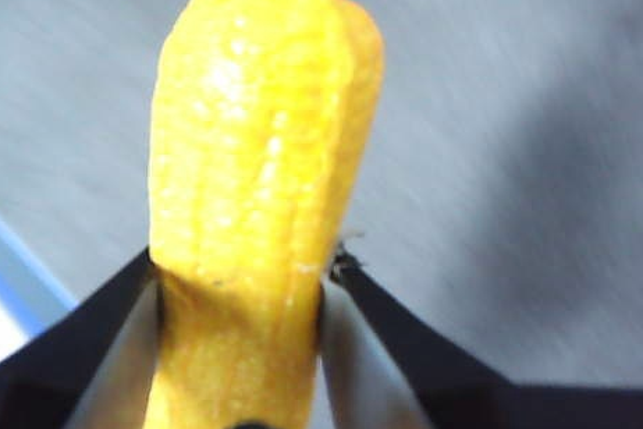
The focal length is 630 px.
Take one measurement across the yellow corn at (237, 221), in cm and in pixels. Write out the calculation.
Physical size: about 3.3 cm
Edge pixels: (151, 206), (334, 239)
Size in pixels = sqrt((334 - 151)^2 + (239 - 206)^2) = 186 px
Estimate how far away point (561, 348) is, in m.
0.248
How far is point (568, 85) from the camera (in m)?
0.266
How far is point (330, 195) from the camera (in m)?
0.104
